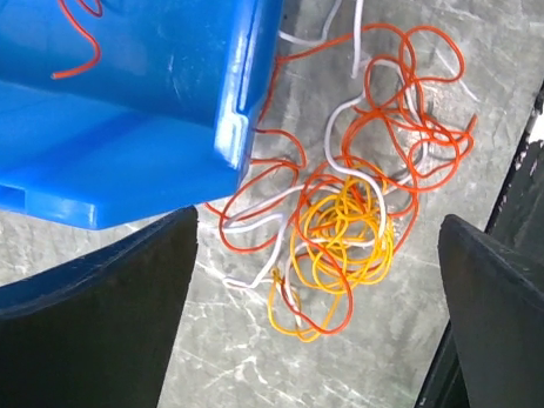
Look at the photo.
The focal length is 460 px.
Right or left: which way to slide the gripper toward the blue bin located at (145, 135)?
left
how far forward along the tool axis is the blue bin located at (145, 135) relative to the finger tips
7.2 cm
